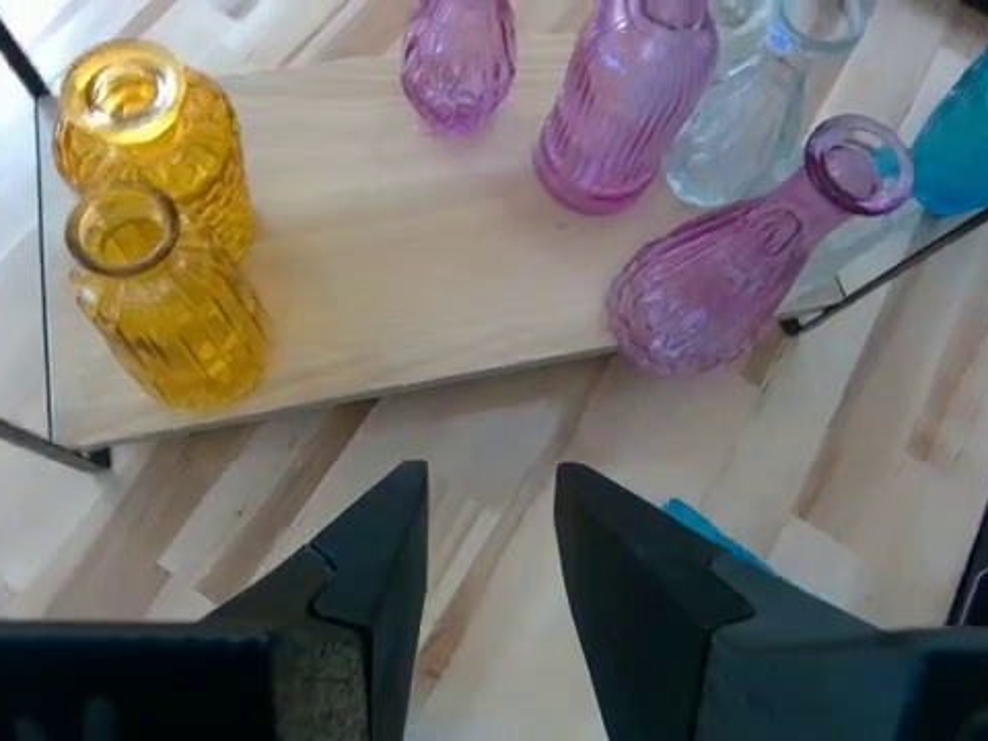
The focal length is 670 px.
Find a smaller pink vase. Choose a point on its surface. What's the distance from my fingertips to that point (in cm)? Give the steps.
Where the fingertips would meet: at (502, 493), depth: about 11.0 cm
Smaller pink vase: at (457, 75), depth: about 31.0 cm
Forward = object depth - fingertip depth = 31.0 - 11.0 = 20.0 cm
Right of the fingertips: about -0.2 cm
Down from the fingertips: about -16.0 cm
Total distance = sqrt(forward^2 + right^2 + down^2) = sqrt(20.0^2 + (-0.2)^2 + (-16.0)^2) = 25.6 cm
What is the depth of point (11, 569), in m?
0.323
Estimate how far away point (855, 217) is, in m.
0.207
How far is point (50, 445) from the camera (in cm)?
28.7
